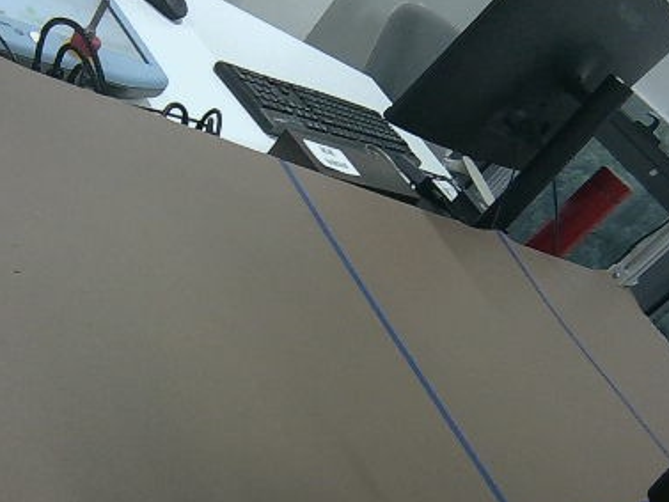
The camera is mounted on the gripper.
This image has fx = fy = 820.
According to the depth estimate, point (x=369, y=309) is 66.8 centimetres from the camera.
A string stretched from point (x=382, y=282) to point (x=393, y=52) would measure 157.8 centimetres.
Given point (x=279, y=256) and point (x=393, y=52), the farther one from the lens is point (x=393, y=52).
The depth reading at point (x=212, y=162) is 67.8 centimetres.
